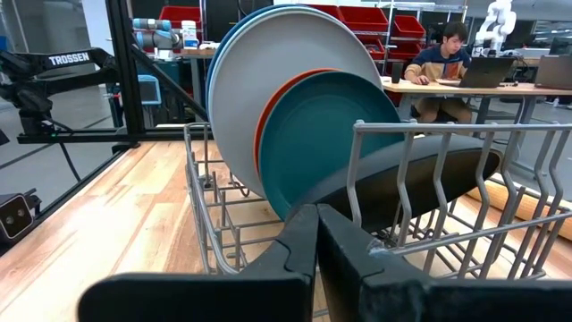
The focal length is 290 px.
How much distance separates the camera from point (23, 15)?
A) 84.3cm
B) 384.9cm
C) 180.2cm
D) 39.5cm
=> B
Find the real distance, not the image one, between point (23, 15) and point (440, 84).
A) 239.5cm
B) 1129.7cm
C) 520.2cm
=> C
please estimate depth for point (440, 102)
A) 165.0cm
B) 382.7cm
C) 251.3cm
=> C
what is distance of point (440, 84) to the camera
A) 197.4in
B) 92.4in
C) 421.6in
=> B
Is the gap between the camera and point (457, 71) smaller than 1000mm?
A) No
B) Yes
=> A
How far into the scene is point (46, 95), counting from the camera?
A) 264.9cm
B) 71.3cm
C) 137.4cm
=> B
